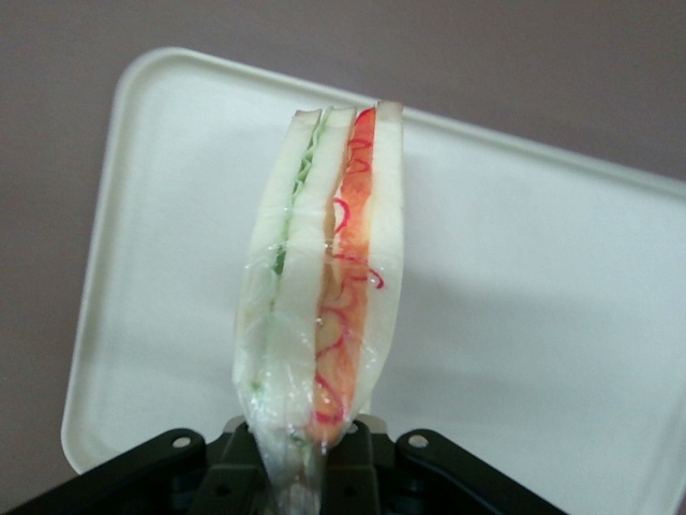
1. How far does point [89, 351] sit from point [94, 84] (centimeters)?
Roughly 15.8 cm.
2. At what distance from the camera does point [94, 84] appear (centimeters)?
Roughly 23.3 cm.
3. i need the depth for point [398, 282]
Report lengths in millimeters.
Roughly 119 mm.
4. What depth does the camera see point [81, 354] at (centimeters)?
Roughly 25.5 cm.
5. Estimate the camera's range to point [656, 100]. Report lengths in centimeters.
Roughly 23.6 cm.
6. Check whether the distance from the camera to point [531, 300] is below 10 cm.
No.
